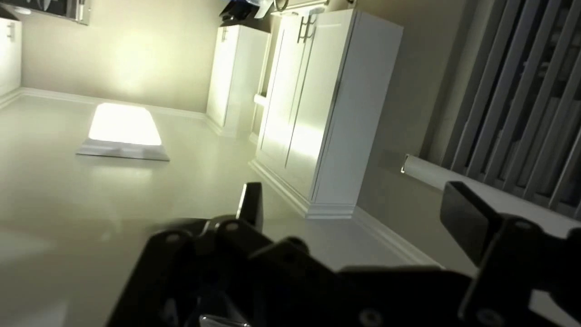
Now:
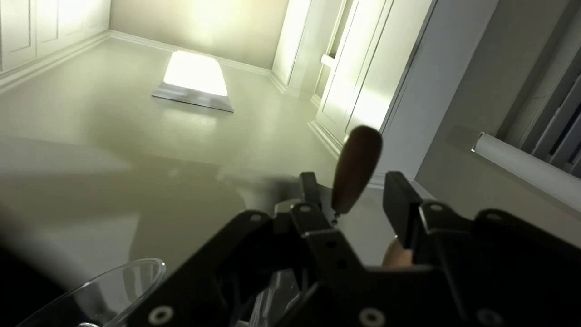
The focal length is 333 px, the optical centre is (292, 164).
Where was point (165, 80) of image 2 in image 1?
[90, 135]
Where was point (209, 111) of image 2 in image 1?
[143, 163]
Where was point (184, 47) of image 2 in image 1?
[110, 99]
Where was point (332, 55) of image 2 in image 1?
[263, 94]
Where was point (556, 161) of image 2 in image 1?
[471, 172]
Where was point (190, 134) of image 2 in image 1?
[123, 190]
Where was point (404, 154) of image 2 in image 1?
[342, 183]
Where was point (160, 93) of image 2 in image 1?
[86, 150]
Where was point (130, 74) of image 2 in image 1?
[49, 133]
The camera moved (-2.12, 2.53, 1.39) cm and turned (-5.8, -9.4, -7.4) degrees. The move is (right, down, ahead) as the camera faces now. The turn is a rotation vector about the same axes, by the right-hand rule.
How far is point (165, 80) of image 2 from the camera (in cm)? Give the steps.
In image 1: (90, 135)
Lens distortion: small
With the camera's turn undone = (90, 135) rotated by (5.8, 9.4, 7.4) degrees = (163, 83)
Parallax in y = 83 - 80 = 3 px, too small to triangulate
Estimated depth ≈ 269.6 cm
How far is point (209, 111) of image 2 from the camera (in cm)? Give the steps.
In image 1: (143, 163)
Lens distortion: small
With the camera's turn undone = (143, 163) rotated by (5.8, 9.4, 7.4) degrees = (207, 115)
Parallax in y = 115 - 111 = 4 px, too small to triangulate
Estimated depth ≈ 250.9 cm
